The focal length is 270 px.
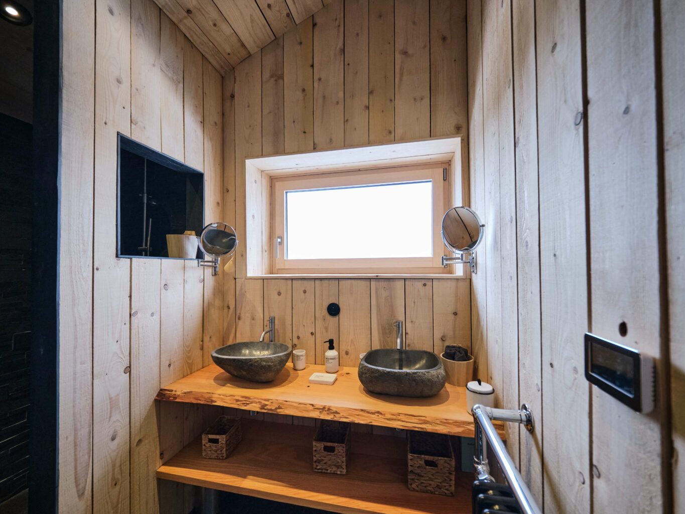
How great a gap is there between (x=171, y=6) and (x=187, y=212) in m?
0.97

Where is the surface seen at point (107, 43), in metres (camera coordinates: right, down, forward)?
(-0.90, -0.82, 1.03)

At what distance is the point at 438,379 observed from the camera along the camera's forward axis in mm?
1023

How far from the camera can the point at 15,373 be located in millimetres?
1516

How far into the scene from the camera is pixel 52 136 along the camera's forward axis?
2.88 ft

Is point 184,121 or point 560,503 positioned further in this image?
point 184,121

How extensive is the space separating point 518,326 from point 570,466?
0.33 m

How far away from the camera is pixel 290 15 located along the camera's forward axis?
4.92ft

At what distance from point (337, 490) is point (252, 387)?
1.76 feet

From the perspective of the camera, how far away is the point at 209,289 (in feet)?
5.06

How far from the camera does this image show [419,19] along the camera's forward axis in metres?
1.38

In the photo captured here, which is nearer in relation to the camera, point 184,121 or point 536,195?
point 536,195

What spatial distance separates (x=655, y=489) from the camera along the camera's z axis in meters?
0.32

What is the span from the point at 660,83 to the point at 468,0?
1448mm

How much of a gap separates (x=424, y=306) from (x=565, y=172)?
3.22 ft

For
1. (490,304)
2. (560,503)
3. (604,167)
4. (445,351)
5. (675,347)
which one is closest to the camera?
(675,347)

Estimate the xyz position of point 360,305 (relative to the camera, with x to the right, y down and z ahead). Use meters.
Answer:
(0.10, 0.27, 1.47)

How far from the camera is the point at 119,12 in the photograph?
1.08m

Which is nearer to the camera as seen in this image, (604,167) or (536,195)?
(604,167)

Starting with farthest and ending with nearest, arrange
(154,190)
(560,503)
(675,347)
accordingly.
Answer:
(154,190)
(560,503)
(675,347)

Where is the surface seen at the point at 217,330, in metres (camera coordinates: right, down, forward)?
(-0.74, 0.44, 1.58)

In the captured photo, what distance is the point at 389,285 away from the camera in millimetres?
1441

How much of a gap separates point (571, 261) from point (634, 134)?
0.75 ft
